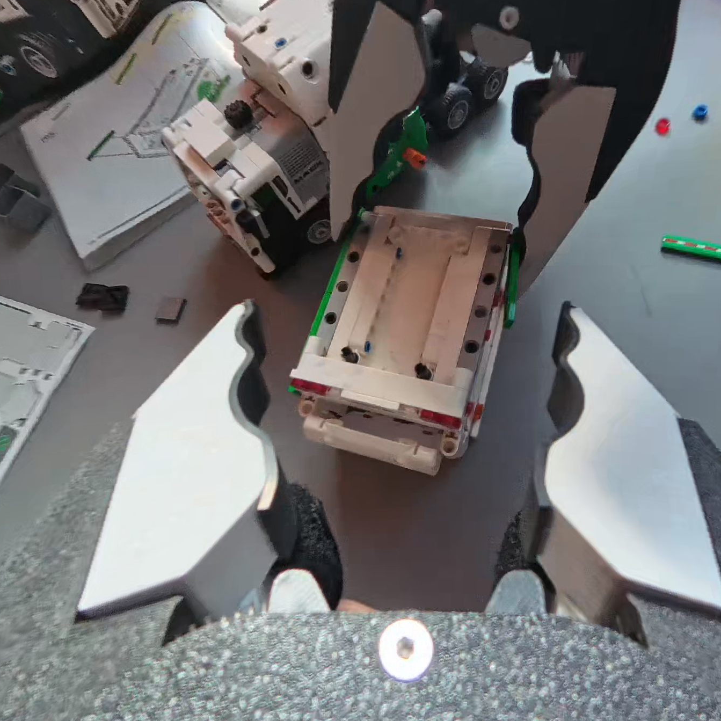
depth from camera for pixel (355,141)
Report lengths in cm. -> 17.1 centimetres.
depth from camera for pixel (72,122)
Report lengths in cm. -> 38.0 centimetres.
depth from camera for pixel (322,497)
Report lengths in cm. -> 22.8 centimetres.
depth from camera for pixel (719,499)
Report lengths in cm. -> 6.5 centimetres.
depth from camera for pixel (568,41)
Report lengths in cm. -> 12.4 centimetres.
